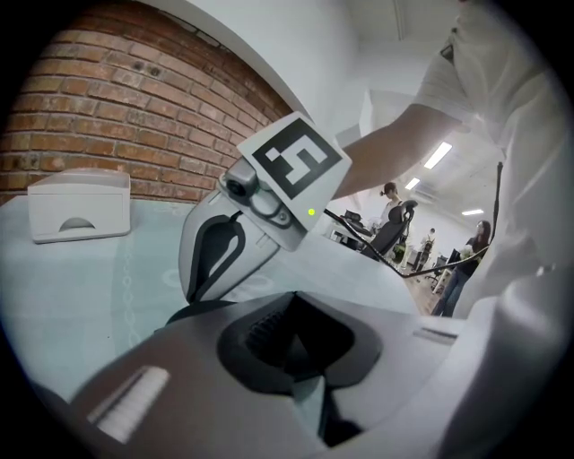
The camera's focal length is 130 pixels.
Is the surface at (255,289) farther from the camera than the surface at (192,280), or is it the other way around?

The surface at (255,289).

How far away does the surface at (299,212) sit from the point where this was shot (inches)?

Approximately 4.0 inches.

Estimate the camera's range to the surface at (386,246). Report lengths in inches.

Approximately 28.7 inches.

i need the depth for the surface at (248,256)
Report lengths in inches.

Approximately 4.8 inches.

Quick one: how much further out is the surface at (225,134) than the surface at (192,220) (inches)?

Approximately 15.2 inches.

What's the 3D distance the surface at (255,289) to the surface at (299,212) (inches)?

Approximately 5.7 inches.

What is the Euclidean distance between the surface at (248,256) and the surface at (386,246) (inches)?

Approximately 35.0 inches.

